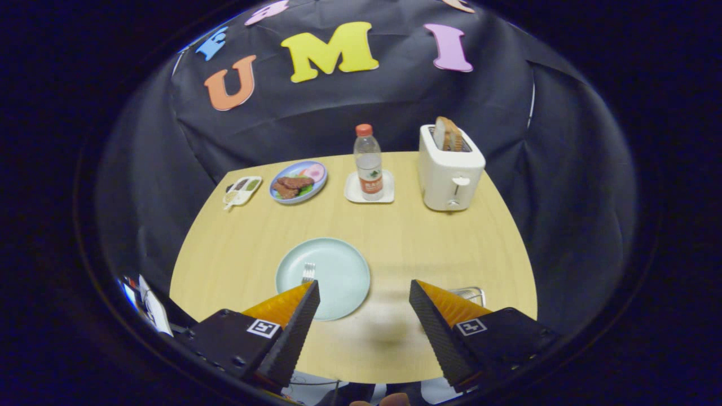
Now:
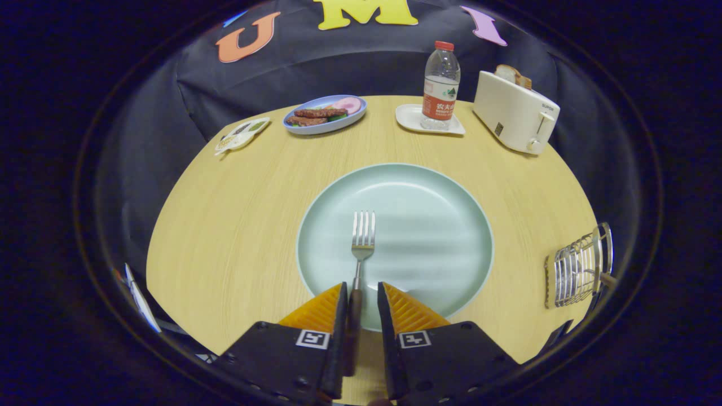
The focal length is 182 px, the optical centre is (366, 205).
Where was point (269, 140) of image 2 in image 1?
[261, 202]
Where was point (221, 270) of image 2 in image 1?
[237, 289]
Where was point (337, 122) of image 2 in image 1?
[304, 196]
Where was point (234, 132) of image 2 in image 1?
[236, 187]
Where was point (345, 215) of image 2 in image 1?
[299, 265]
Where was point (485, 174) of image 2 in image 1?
[398, 237]
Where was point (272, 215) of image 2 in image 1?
[264, 261]
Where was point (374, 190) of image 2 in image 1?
[316, 252]
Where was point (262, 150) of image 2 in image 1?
[257, 211]
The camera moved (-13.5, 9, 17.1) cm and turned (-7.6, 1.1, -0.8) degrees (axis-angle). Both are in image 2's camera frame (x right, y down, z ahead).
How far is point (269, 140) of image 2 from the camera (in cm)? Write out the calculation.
Match in image 1: (261, 202)
Lens distortion: too large to triangulate
Estimated depth ≈ 36.6 cm
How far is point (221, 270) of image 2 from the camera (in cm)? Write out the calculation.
Match in image 1: (237, 289)
Lens distortion: too large to triangulate
Estimated depth ≈ 17.9 cm
